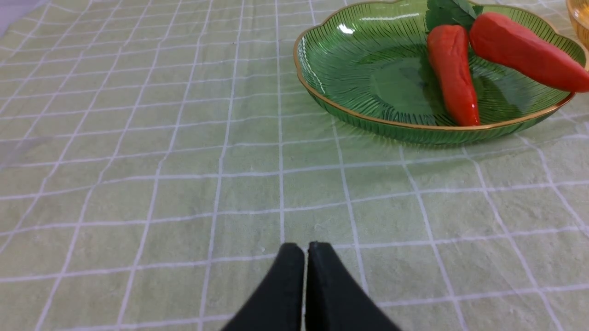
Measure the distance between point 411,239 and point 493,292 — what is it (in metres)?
0.05

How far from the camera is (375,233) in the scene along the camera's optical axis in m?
0.28

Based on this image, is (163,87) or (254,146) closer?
(254,146)

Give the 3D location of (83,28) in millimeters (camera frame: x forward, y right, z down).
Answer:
(581, -297, -198)

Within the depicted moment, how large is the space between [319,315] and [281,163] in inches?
9.93

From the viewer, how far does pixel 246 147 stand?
355mm

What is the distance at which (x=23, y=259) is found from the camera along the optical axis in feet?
0.92

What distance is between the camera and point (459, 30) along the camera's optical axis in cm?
39.7

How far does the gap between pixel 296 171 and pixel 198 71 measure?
20.7 centimetres

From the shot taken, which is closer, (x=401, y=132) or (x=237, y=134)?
(x=401, y=132)

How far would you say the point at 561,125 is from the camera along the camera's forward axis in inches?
13.31

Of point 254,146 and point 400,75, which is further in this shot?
point 400,75

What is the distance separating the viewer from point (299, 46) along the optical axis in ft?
1.31

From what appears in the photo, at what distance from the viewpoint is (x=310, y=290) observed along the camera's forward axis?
0.329 feet

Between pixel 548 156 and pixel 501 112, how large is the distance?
0.201ft

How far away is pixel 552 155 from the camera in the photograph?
31.4cm

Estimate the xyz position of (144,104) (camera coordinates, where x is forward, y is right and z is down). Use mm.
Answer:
(419, -152, -67)
